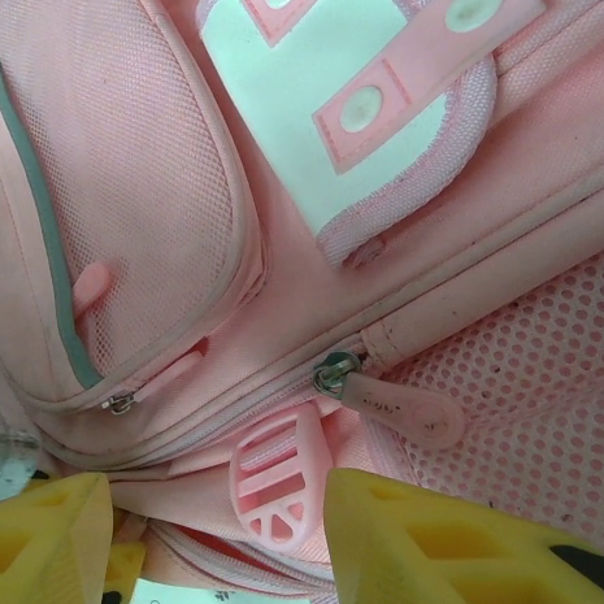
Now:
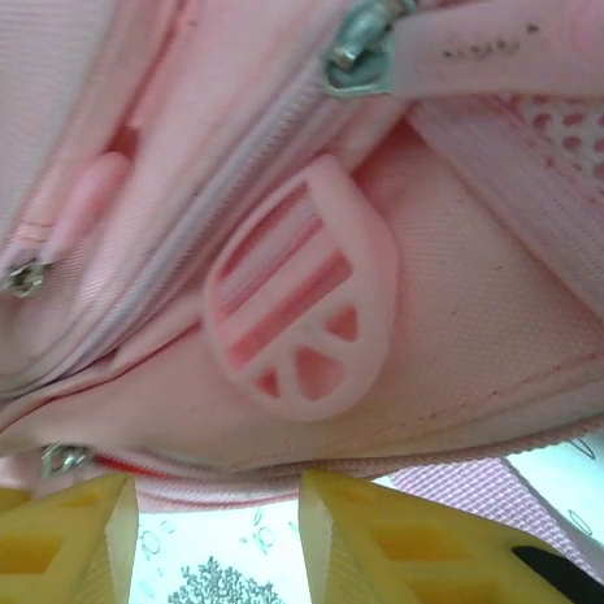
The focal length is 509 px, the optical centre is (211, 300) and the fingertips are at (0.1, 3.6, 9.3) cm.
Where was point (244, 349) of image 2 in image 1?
[249, 501]
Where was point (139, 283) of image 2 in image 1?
[194, 434]
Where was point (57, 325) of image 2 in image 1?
[134, 436]
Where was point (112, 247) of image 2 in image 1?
[182, 405]
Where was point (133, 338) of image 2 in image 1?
[183, 459]
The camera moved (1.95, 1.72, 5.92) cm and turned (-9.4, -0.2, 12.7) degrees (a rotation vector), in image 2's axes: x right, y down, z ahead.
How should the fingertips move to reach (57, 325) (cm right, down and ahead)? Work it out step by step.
In image 1: (134, 436)
Lens distortion: small
With the camera's turn undone = (134, 436) rotated by (9.4, 0.2, -12.7) degrees = (160, 363)
Disparity in x = 160 - 57 = 103 px
Pixels from centre = 160 - 211 = -51 px
Depth = (focal length · move right - pixels from centre · move ahead) / disparity = (509 · 1.95 - (-51) · 5.92) / 103 = (992.55 - (-301.92)) / 103 = 1294.47 / 103 = 12.6 cm
Right of the camera = (x - centre x) · depth / focal length = (57 - 211) · 12.6 / 509 = -3.8 cm
Down from the camera = (y - centre y) · depth / focal length = (325 - 300) · 12.6 / 509 = 0.6 cm
Offset = (right, down, depth) - fingertips = (-3.8, 0.6, 12.6) - (0.1, 3.6, 9.3) = (-3.9, -3.0, 3.3) cm
Between the fingers? no
